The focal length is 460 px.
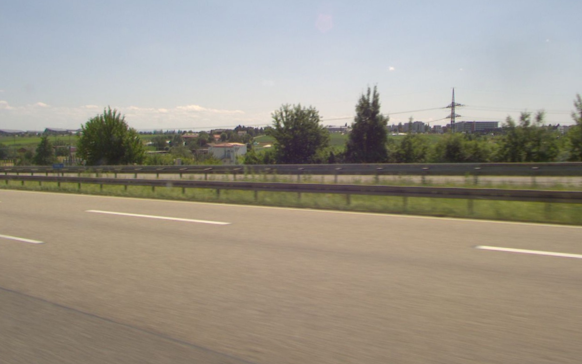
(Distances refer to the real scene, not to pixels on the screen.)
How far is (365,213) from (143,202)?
877 centimetres

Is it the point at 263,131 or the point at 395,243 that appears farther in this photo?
the point at 263,131

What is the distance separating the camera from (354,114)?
121ft

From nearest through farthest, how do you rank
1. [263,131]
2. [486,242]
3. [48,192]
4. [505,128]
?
[486,242] → [48,192] → [505,128] → [263,131]

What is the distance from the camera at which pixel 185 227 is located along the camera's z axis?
11.0 m

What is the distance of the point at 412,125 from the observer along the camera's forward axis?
33.8m

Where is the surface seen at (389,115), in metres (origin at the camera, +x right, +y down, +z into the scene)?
(7.65, -4.97, 35.12)

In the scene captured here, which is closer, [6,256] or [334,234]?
[6,256]

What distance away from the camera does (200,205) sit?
54.4 feet

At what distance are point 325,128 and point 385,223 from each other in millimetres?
28906

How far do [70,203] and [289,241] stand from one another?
37.7ft

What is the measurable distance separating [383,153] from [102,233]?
27.5 m

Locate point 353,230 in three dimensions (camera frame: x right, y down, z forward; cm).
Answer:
(143, 105, 1039)

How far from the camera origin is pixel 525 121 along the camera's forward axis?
2998cm

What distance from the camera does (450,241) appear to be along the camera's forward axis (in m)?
8.75

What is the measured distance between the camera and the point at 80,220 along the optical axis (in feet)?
39.9

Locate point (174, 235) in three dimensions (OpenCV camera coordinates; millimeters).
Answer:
(-2394, 1048, 9634)

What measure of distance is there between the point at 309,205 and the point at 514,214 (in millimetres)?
6287

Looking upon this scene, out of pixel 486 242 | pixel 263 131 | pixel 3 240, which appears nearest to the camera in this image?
pixel 486 242

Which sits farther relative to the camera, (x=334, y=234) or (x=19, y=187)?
(x=19, y=187)

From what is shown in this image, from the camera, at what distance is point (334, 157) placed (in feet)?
121

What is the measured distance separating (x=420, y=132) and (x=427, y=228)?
28.0 metres

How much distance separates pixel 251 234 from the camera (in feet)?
32.1
